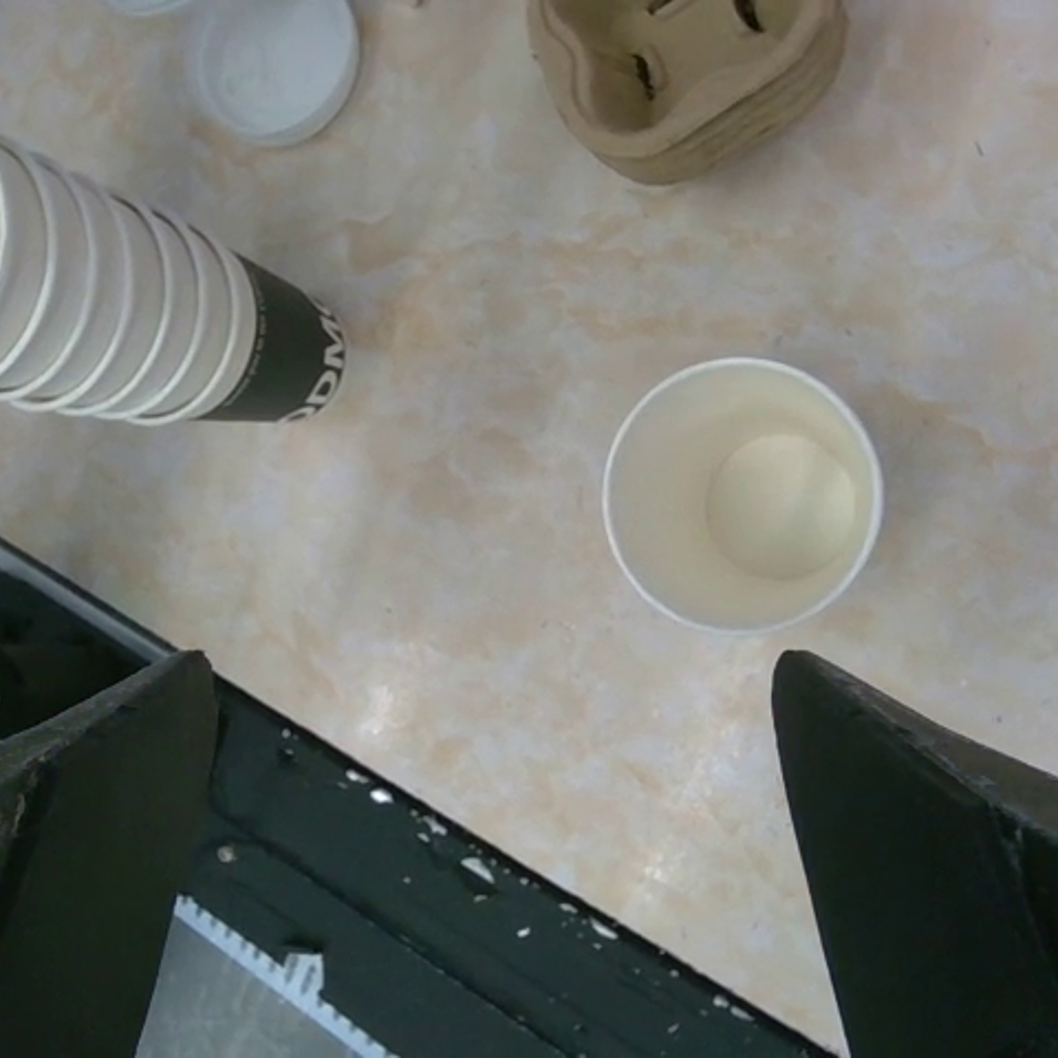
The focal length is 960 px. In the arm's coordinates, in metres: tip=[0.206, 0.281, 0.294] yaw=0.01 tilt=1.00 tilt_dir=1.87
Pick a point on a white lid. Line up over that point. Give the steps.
White lid: at (274, 49)
Spot straight below the gripper: (716, 634)
Gap right in the picture ~ -0.234 m
Gap up in the picture ~ 0.288 m
Picture right, in the arm's axes = (cos(yaw), sin(yaw)) = (cos(0.01), sin(0.01)) = (1.000, 0.010)
Picture up, in the arm's axes = (-sin(yaw), cos(yaw)) = (-0.010, 1.000)
Move = gap right * picture right + gap up * picture up = -0.234 * (1.000, 0.010) + 0.288 * (-0.010, 1.000) = (-0.237, 0.286) m
Goal = tip + move = (0.206, 0.281) + (-0.237, 0.286) = (-0.031, 0.567) m
Distance to move = sqrt((-0.237)**2 + 0.286**2) = 0.371 m
Lined up already (within 0.02 m)? 0.371 >= 0.02, so no
